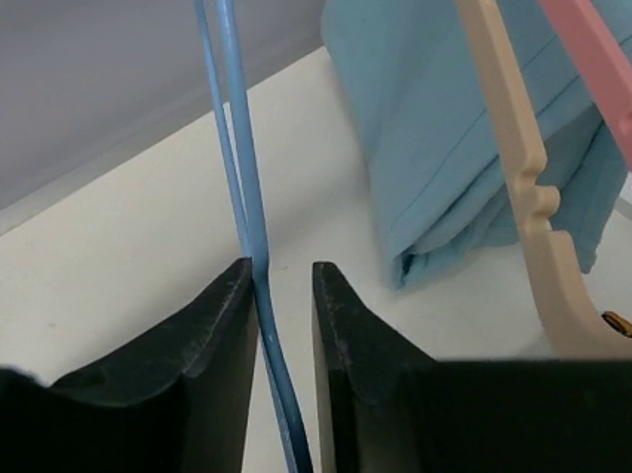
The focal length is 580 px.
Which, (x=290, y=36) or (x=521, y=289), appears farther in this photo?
(x=290, y=36)

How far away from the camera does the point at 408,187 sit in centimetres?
41.7

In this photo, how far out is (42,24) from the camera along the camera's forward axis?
14.66 inches

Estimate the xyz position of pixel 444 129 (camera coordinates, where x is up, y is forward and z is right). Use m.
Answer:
(0.068, 0.367, 0.081)

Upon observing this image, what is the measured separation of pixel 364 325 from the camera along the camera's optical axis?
100mm

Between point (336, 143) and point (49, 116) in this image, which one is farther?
point (336, 143)

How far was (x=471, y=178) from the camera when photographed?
0.349 metres

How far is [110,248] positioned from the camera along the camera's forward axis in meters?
0.456

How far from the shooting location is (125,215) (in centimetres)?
47.0

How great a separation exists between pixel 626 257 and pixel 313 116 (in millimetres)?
299

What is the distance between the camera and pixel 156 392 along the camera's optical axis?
64 millimetres

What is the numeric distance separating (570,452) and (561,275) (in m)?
0.155

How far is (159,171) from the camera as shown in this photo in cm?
49.3

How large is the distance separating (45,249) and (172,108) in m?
0.169

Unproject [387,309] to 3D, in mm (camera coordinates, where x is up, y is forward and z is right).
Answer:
(-56, 454, 56)

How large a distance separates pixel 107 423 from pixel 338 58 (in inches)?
18.06

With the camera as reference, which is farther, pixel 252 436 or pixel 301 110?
pixel 301 110

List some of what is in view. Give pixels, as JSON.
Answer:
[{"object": "hanger", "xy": [227, 94]}]
